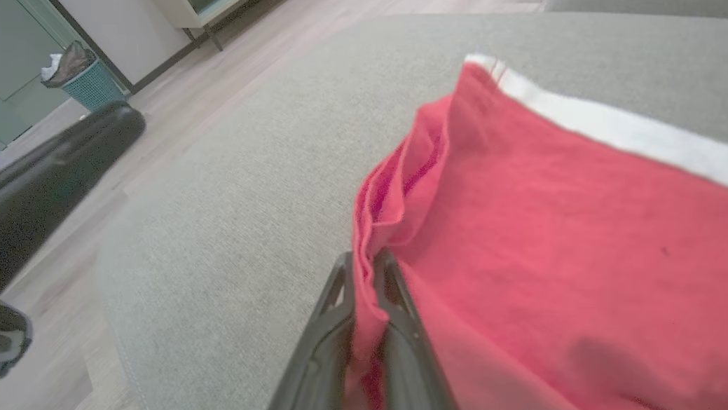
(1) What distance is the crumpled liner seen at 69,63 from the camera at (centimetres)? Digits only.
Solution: 175
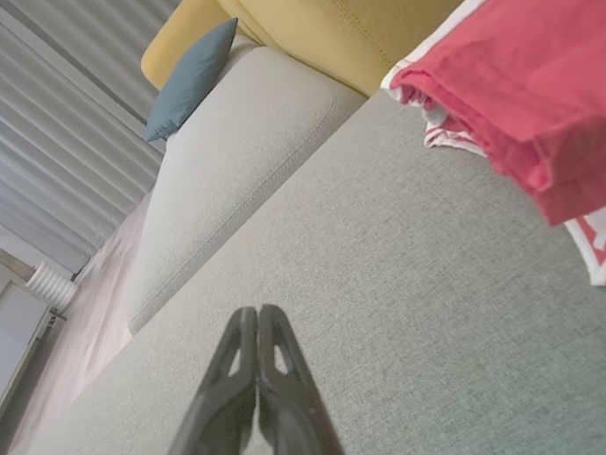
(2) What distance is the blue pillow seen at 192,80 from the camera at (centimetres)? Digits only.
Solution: 167
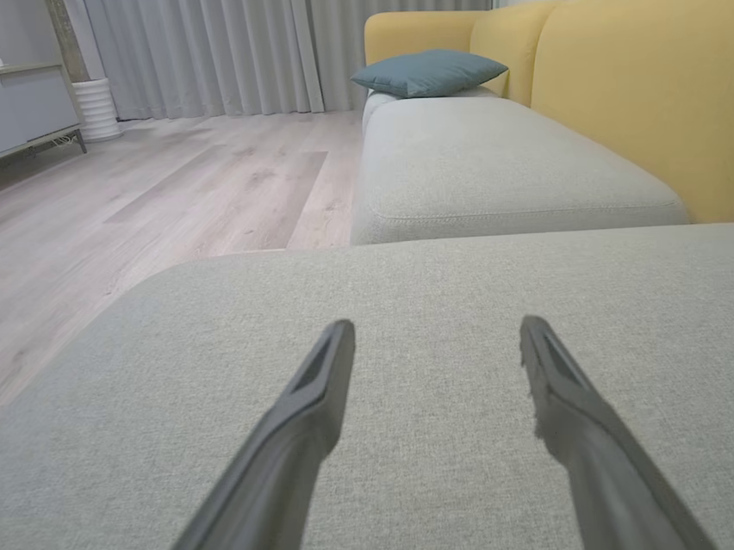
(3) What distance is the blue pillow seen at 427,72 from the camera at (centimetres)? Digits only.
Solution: 161
